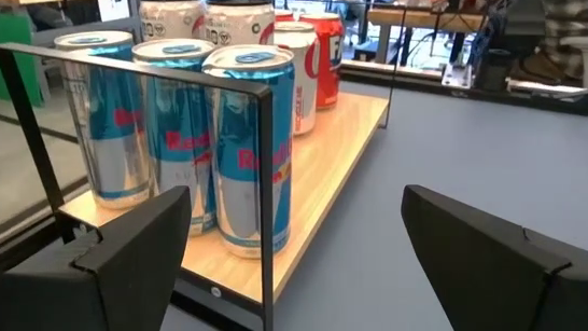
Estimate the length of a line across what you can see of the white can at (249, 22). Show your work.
Actual span ≈ 5.3 cm
Opposite edges: (206, 22), (274, 22)
Apparent span = 274 − 206 = 68 px
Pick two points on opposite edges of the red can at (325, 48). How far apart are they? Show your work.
Actual span ≈ 12.0 cm
Opposite edges: (319, 14), (336, 101)
Apparent span = √((336 − 319)² + (101 − 14)²) = 89 px
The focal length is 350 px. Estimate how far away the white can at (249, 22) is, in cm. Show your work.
Distance from the camera = focal length × actual span / apparent span = 350 × 5.3 / 68 = 27.3 cm
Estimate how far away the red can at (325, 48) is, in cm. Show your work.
Distance from the camera = focal length × actual span / apparent span = 350 × 12.0 / 89 = 47.2 cm
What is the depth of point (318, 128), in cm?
43.1
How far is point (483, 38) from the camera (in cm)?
64.9
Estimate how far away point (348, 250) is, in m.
0.314
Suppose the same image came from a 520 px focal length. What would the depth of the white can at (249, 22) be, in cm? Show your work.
Distance from the camera = focal length × actual span / apparent span = 520 × 5.3 / 68 = 40.5 cm
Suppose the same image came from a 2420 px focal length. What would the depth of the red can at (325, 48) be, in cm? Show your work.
Distance from the camera = focal length × actual span / apparent span = 2420 × 12.0 / 89 = 326.3 cm
